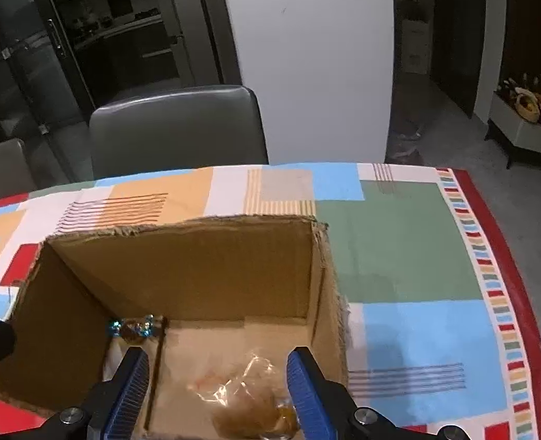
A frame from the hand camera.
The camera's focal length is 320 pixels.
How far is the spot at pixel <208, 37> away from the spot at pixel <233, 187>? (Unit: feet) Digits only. 3.2
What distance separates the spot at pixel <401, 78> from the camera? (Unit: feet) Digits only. 9.1
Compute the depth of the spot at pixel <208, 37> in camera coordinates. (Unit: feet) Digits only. 3.7
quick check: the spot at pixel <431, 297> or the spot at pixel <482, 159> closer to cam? spot at pixel <431, 297>
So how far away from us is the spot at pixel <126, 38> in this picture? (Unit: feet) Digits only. 8.6
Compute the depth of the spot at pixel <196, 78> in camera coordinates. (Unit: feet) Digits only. 4.5
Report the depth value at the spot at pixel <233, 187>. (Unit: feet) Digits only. 1.6
